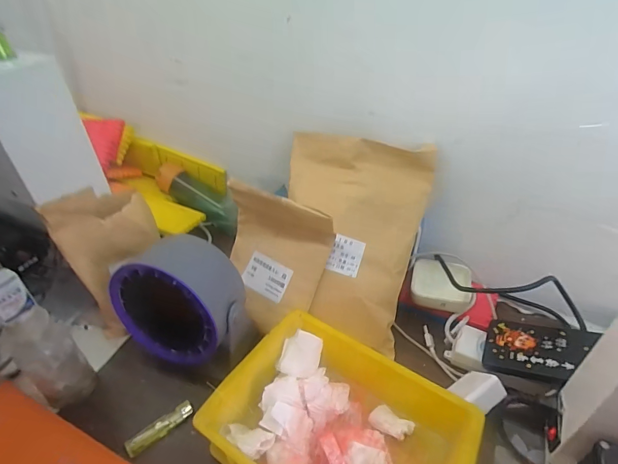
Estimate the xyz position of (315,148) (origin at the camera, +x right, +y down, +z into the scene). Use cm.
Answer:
(0.9, -12.3, 55.6)

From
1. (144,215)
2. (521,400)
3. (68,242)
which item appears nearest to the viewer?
(521,400)

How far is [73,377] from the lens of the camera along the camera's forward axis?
47.3 cm

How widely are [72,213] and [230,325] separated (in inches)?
9.79

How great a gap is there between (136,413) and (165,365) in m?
0.069

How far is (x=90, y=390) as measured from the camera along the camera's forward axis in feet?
1.602

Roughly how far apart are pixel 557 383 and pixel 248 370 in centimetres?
35.2

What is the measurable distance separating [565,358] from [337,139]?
390mm

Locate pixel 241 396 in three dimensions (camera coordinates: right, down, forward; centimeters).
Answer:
(-8.0, 19.4, 44.2)

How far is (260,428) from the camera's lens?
41.4 centimetres

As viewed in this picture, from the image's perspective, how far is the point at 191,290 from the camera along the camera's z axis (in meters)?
0.427

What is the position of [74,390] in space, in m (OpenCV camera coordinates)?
(-0.291, 0.196, 0.465)

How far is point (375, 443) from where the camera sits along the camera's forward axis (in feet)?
1.319

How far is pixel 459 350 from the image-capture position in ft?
1.612

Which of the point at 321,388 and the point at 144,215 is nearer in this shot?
the point at 321,388

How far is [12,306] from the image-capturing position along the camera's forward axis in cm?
39.1

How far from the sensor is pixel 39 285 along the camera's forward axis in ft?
1.951

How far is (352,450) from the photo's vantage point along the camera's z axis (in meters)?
0.392

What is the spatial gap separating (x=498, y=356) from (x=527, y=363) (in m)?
0.031

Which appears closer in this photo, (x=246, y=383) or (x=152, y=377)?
(x=246, y=383)

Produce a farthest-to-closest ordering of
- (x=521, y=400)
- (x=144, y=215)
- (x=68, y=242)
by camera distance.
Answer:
(x=144, y=215) → (x=68, y=242) → (x=521, y=400)

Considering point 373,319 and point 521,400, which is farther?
point 373,319

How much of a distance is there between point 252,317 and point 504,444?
0.323 metres
